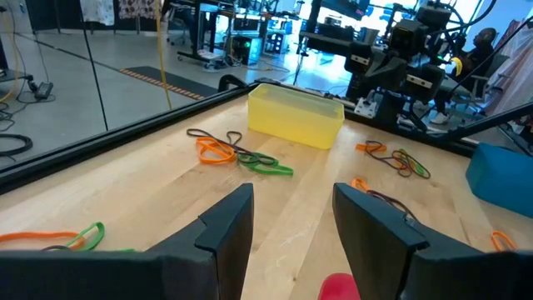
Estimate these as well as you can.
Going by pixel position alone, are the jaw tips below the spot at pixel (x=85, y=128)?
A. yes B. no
A.
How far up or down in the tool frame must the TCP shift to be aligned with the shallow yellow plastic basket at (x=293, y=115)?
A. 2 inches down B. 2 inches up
A.
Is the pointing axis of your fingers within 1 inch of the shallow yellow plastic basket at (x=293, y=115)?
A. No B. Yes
A.
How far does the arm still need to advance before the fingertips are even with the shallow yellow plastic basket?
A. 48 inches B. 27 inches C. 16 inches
C.
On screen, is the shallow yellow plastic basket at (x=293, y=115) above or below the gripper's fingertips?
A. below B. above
B.
